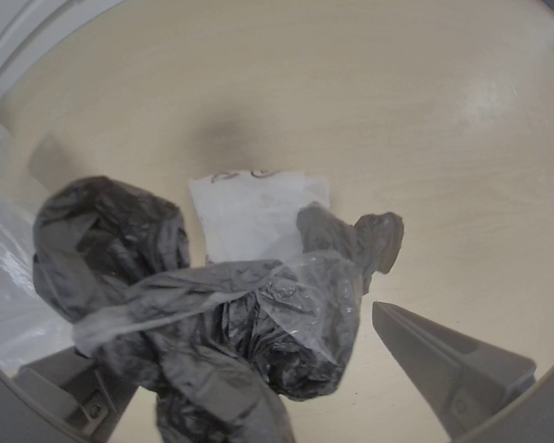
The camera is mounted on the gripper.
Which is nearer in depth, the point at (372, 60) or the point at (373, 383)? the point at (373, 383)
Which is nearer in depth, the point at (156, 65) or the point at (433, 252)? the point at (433, 252)
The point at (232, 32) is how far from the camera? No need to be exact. roughly 20 centimeters
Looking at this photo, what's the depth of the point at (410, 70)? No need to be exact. roughly 18 centimeters
